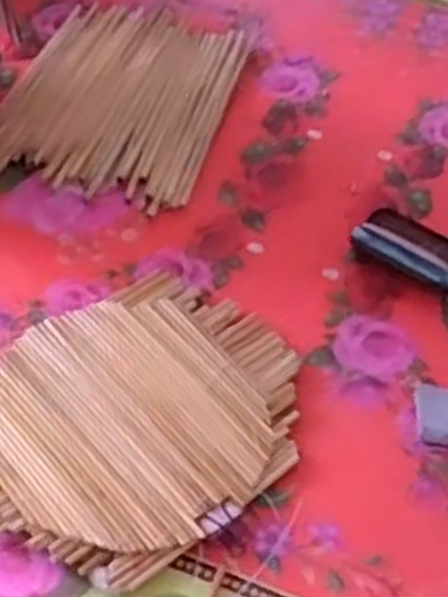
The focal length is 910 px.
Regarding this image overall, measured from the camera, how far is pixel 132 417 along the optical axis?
3.419ft

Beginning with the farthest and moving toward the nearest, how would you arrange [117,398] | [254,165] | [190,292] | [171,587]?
[254,165] → [190,292] → [117,398] → [171,587]

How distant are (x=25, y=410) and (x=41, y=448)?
0.058 meters

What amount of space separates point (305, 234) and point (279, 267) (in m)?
0.062

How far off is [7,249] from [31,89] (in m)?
0.328

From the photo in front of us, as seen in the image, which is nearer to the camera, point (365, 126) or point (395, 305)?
point (395, 305)

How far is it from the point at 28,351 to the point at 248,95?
2.038ft

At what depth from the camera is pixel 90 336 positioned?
1.118 m

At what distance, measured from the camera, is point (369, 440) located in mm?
1067

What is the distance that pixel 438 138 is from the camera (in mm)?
1499

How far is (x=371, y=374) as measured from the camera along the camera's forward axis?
1136 millimetres

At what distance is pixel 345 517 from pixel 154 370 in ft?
0.924

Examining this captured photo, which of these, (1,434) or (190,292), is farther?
(190,292)

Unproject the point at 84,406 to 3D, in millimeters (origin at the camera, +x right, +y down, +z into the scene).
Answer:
(-162, 126, 1050)

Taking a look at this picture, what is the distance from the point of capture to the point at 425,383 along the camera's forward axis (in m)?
1.128

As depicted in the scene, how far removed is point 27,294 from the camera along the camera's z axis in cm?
120.5

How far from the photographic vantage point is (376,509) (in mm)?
1015

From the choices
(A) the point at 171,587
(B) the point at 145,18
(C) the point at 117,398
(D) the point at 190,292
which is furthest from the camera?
(B) the point at 145,18

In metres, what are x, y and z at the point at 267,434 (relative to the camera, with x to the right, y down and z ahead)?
(0.050, 0.157, 1.049)

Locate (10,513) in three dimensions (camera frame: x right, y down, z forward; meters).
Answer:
(-0.228, 0.229, 0.946)

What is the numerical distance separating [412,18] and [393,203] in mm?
427

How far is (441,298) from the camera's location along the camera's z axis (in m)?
1.211
